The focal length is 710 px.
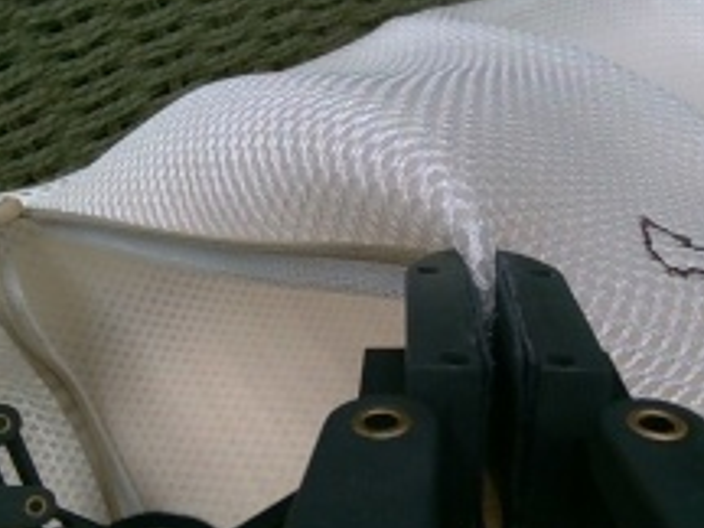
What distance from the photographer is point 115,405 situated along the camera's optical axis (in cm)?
23.8

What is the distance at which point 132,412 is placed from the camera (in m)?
0.24

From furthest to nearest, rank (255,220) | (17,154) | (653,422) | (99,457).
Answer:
(17,154)
(99,457)
(255,220)
(653,422)

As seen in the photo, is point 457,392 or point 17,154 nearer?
point 457,392

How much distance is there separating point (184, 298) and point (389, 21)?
0.445 ft

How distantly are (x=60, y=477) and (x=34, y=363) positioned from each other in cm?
3.8

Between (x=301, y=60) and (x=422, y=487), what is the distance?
0.26 metres

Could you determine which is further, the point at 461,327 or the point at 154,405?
the point at 154,405

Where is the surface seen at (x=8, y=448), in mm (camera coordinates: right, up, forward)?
(-87, -47, 186)

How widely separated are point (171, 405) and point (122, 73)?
11.6cm

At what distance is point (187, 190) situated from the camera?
184 mm

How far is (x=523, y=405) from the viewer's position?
79mm

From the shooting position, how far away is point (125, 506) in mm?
219

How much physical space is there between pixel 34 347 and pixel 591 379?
0.20 m

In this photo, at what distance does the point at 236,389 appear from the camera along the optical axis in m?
0.24

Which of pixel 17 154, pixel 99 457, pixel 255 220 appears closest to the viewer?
pixel 255 220

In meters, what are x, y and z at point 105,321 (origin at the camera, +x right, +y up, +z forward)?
(-0.081, -0.019, 0.242)

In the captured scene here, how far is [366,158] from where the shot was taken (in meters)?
0.16

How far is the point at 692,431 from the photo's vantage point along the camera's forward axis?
68mm

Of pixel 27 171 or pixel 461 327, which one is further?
pixel 27 171

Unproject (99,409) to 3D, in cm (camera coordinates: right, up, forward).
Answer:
(-8.2, -4.8, 23.8)

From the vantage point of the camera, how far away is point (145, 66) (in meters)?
0.26

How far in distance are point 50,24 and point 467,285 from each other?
189mm
